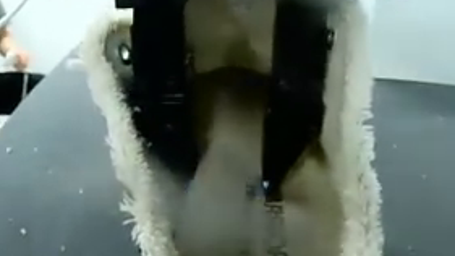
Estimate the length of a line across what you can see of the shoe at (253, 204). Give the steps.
Actual size ≈ 7.6 cm
Opposite edges: (133, 234), (375, 174)
Apparent size = √((375 − 133)² + (234 − 174)²) = 249 px
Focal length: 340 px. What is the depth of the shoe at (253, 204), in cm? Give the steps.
Distance from the camera = focal length × actual size ÷ apparent size = 340 × 7.6 ÷ 249 = 10.4 cm
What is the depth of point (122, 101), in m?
0.11
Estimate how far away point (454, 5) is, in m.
0.30
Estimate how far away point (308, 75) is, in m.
0.13
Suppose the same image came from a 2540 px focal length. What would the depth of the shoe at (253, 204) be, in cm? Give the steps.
Distance from the camera = focal length × actual size ÷ apparent size = 2540 × 7.6 ÷ 249 = 77.5 cm
